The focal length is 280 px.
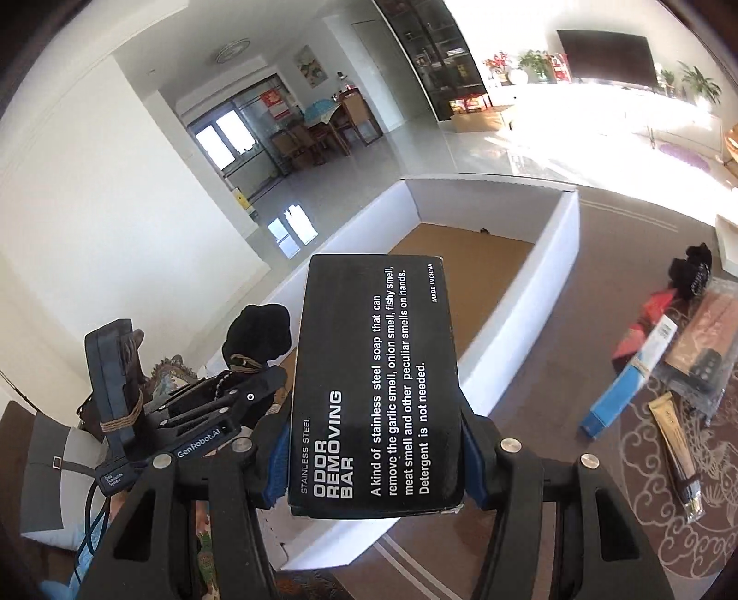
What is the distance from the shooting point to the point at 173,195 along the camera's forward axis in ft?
5.021

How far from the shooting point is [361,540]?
7.69 inches

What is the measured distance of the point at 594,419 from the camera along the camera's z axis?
18.7 centimetres

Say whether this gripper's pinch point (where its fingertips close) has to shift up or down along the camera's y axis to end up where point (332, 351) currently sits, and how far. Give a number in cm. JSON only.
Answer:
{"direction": "up", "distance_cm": 2.3}

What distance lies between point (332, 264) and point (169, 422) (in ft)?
0.617

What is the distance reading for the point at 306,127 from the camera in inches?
151.24

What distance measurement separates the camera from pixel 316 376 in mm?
97

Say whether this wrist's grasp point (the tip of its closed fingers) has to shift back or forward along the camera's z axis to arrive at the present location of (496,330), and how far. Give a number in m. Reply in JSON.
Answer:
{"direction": "forward", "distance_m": 0.071}

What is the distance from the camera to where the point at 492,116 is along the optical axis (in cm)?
207.2

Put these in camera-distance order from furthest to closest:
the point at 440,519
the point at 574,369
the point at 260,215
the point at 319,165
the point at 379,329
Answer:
the point at 319,165 > the point at 260,215 > the point at 574,369 > the point at 440,519 > the point at 379,329

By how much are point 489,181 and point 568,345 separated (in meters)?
0.241

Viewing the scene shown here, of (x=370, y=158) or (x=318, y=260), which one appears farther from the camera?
(x=370, y=158)

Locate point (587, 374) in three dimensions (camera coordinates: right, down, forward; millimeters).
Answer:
(220, 60, 227)

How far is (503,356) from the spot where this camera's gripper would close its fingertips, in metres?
0.147

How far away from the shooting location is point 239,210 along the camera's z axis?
3085mm

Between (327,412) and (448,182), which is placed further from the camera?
(448,182)

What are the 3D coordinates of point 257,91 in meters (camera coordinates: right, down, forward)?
(-2.233, -4.282, 3.826)

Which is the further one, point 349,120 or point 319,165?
point 319,165

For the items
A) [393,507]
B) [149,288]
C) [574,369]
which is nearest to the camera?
[393,507]

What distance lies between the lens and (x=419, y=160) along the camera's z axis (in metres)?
2.486

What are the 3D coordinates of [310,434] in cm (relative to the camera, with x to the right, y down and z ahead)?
(-2.1, 4.0, 8.7)

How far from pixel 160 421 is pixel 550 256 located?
0.380 m

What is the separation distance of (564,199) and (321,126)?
461.9 cm

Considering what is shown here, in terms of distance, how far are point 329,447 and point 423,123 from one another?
4.545m

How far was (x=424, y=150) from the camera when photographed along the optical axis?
2.645m

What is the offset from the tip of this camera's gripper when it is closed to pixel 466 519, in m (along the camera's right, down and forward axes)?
(0.083, 0.149, 0.070)

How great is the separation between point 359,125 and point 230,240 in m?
3.086
